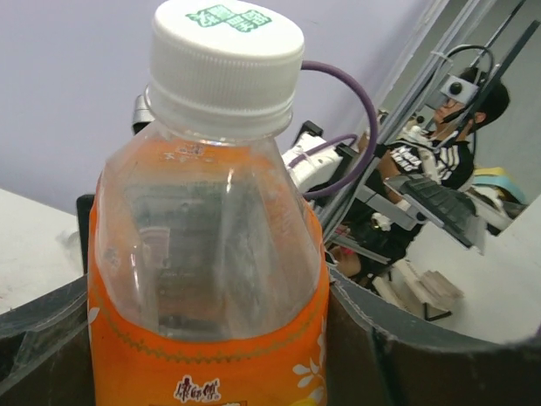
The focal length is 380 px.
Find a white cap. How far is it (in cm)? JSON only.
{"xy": [229, 45], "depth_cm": 7.8}
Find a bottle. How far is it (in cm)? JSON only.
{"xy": [208, 271], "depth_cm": 8.4}
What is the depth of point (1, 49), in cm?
66.8
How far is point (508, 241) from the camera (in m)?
2.104
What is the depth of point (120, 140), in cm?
76.7
